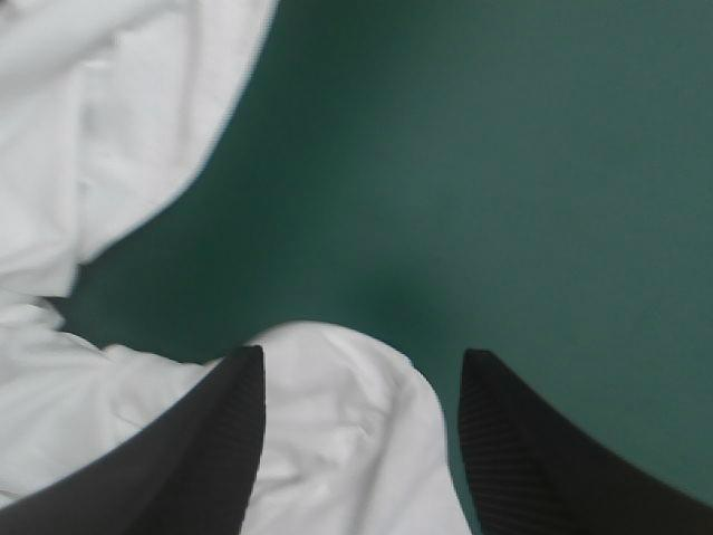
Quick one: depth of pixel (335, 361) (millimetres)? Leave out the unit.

306

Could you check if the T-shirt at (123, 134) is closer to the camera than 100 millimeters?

No.

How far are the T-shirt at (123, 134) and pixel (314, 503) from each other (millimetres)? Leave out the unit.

230

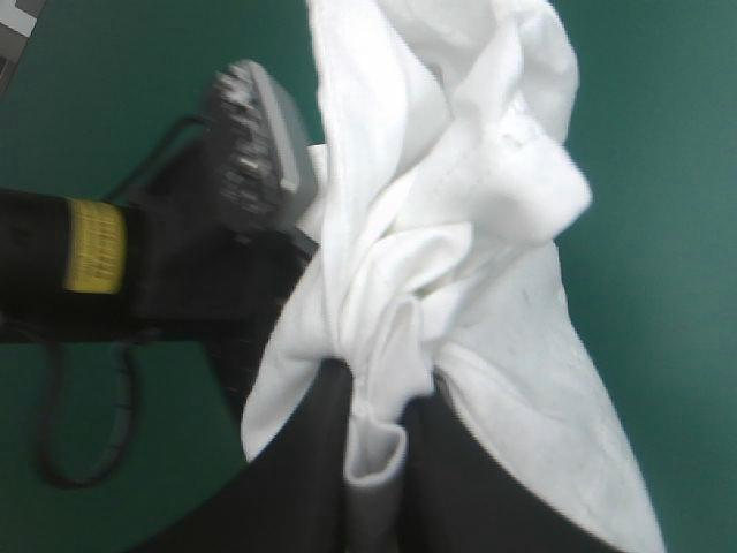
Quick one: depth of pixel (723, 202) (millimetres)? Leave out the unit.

300

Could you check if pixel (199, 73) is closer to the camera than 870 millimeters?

Yes.

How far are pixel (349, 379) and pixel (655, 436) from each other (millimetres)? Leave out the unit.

245

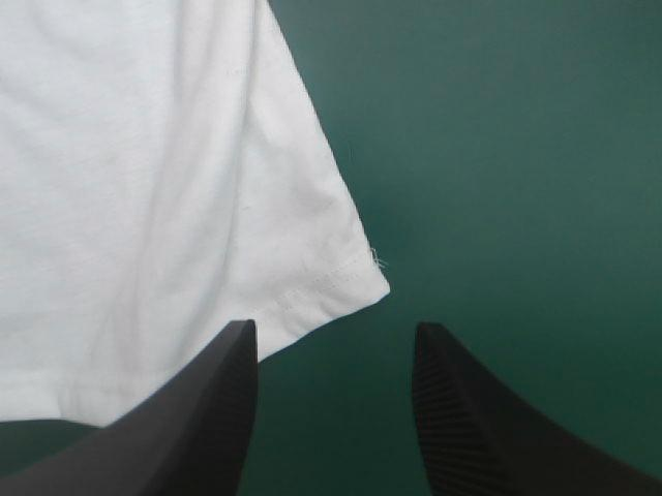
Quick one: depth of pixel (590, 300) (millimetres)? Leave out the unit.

238

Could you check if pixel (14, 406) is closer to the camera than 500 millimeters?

Yes.

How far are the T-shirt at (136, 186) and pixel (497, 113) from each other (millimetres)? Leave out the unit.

162

